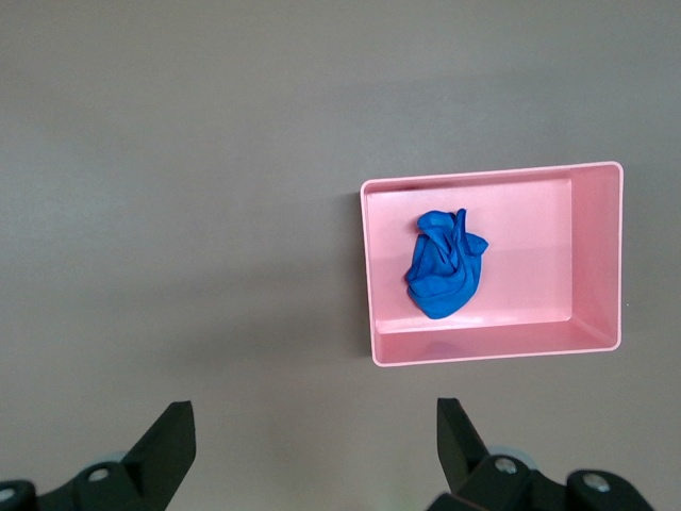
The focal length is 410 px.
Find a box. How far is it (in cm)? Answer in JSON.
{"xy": [547, 298], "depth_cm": 62.0}
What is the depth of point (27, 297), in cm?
63.8
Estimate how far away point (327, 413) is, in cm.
65.5
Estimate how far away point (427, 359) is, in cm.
54.7
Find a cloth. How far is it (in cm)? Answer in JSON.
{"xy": [443, 276], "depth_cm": 57.9}
